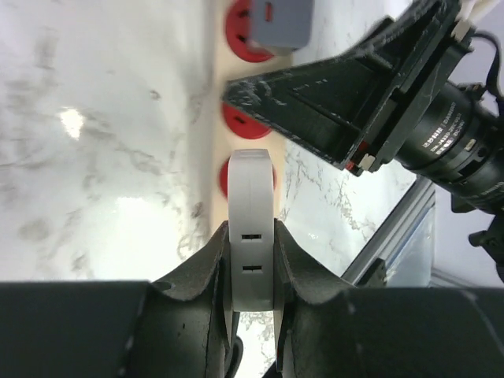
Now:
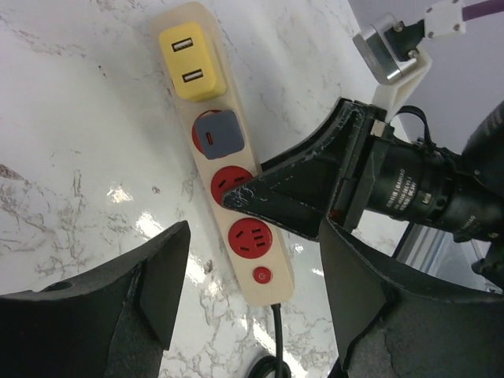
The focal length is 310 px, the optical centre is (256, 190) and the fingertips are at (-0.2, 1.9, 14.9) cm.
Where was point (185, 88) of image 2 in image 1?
out of view
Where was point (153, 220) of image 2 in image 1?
[142, 133]
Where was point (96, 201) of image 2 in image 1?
[69, 85]
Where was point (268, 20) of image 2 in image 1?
out of view
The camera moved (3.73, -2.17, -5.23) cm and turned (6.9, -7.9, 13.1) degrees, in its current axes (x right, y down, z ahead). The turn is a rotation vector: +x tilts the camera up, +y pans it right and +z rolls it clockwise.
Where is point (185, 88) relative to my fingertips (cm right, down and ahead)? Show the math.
Same point in image 1: out of view, so can't triangulate
Depth ≈ 18.7 cm
Right of the camera = (x - centre x) × depth / focal length = (185 - 256) × 18.7 / 310 = -4.3 cm
Down from the camera = (y - centre y) × depth / focal length = (88 - 190) × 18.7 / 310 = -6.2 cm
From the fingertips = (right, down, depth) - fingertips = (-4.3, -6.2, 18.7) - (-0.2, 1.9, 14.9) = (-4.1, -8.1, 3.8) cm
Between the fingers? no
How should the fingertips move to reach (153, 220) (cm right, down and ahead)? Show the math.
Same point in image 1: (142, 133)
Lens distortion: small
With the camera's turn undone = (142, 133) rotated by (-6.9, 7.9, -13.1) degrees = (184, 193)
Disparity in x = 184 - 153 = 31 px
Pixels from centre = 184 - 256 = -72 px
Depth = (focal length × move right - pixels from centre × move ahead) / disparity = (310 × 3.73 - (-72) × (-5.23)) / 31 = (1156.3 - 376.56) / 31 = 779.74 / 31 = 25.2 cm
Right of the camera = (x - centre x) × depth / focal length = (153 - 256) × 25.2 / 310 = -8.4 cm
Down from the camera = (y - centre y) × depth / focal length = (220 - 190) × 25.2 / 310 = 2.4 cm
From the fingertips = (right, down, depth) - fingertips = (-8.4, 2.4, 25.2) - (-0.2, 1.9, 14.9) = (-8.2, 0.5, 10.3) cm
Between the fingers? no
